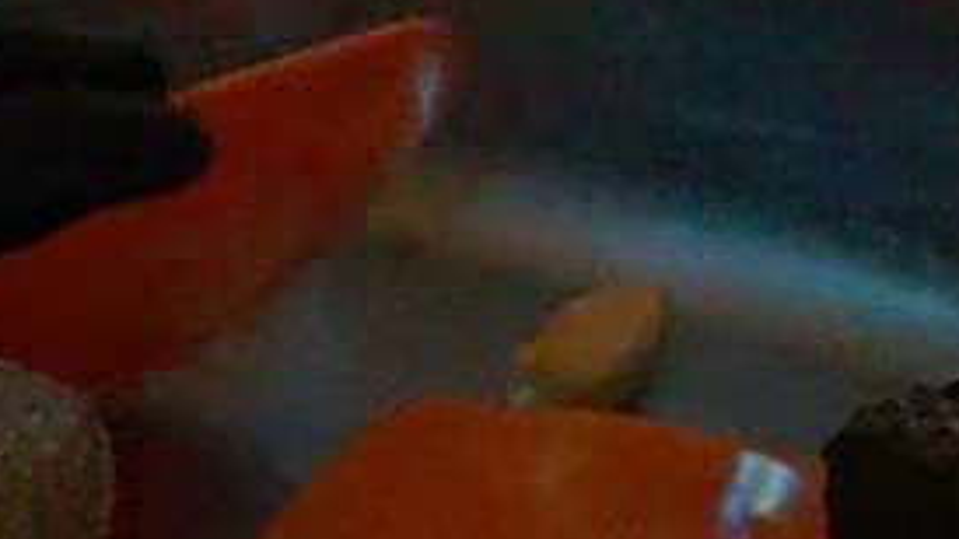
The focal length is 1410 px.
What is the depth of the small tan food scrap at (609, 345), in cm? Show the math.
Actual size: about 4.5 cm
Edge pixels: (525, 341), (662, 349)
Size in the image = sqrt((662 - 525)^2 + (349 - 341)^2) = 137 px
Depth = focal length * actual size / size in the image = 1410 * 4.5 / 137 = 46.3 cm
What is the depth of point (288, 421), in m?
0.46
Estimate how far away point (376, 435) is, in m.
0.36
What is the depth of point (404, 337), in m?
0.49
